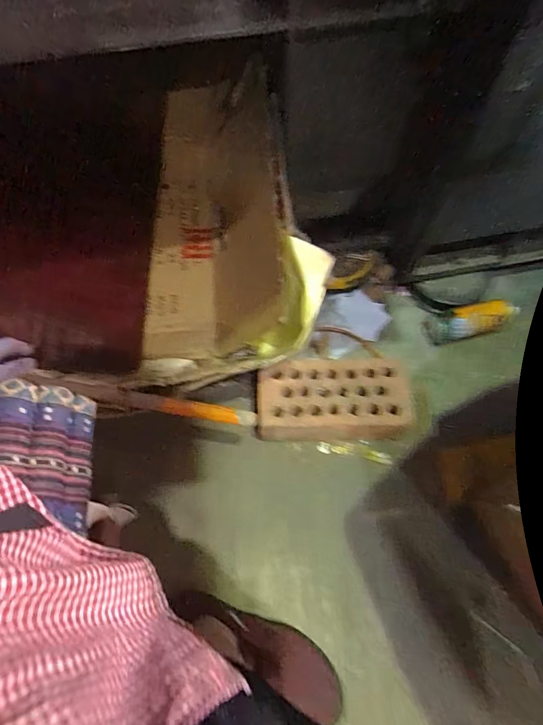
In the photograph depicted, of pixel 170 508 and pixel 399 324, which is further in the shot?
pixel 399 324

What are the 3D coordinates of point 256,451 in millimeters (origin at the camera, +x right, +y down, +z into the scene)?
(-25, 149, 685)

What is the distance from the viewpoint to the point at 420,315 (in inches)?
37.13

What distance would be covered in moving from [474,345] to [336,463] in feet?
1.480

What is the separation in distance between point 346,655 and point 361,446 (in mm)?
289

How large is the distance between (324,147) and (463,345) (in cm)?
50.8

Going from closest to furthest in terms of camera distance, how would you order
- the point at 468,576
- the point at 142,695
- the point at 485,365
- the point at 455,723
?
the point at 142,695 → the point at 455,723 → the point at 468,576 → the point at 485,365

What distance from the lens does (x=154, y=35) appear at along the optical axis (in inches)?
20.43

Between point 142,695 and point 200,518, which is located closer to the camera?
point 142,695

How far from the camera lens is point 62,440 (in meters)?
0.395

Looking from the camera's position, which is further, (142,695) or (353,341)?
(353,341)

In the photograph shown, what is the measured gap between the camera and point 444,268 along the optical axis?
0.906m

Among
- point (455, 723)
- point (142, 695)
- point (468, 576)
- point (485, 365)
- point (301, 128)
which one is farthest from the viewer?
point (485, 365)

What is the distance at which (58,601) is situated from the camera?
27.3 centimetres

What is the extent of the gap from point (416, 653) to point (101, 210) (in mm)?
858

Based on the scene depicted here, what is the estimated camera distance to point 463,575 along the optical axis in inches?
25.45

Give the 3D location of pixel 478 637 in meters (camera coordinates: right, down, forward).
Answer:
(0.303, 0.403, 0.601)

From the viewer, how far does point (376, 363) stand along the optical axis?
67.2 centimetres

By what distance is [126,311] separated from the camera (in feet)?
2.458

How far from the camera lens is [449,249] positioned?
890mm

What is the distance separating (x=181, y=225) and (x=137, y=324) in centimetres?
20.6

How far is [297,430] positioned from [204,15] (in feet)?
1.833

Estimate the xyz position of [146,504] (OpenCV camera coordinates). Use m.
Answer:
(-0.195, 0.222, 0.640)
